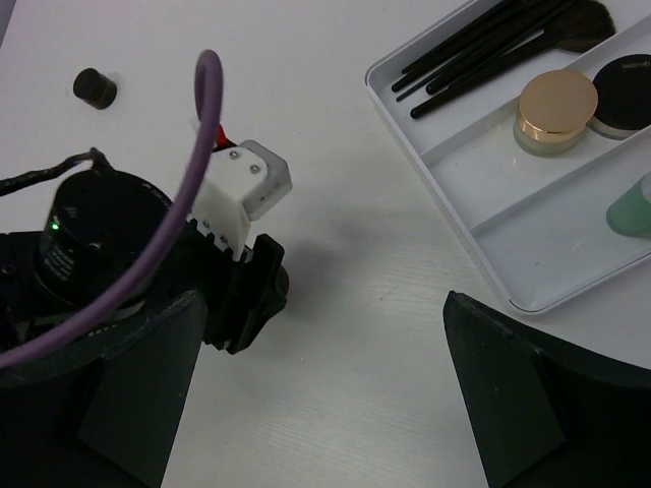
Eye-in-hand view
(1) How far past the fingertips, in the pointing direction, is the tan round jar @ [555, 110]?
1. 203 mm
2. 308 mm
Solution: 1. 203 mm
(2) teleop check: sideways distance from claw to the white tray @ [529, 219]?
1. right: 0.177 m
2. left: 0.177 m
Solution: 1. right: 0.177 m
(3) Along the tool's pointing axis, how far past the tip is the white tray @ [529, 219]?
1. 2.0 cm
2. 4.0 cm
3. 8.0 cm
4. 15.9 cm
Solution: 4. 15.9 cm
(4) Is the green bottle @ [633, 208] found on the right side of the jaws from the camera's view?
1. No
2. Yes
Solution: 2. Yes
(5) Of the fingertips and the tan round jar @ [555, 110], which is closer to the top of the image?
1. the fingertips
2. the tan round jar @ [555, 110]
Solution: 2. the tan round jar @ [555, 110]
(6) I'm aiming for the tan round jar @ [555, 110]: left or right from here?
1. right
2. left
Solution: 1. right
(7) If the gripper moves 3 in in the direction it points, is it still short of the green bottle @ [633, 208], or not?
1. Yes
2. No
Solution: 1. Yes
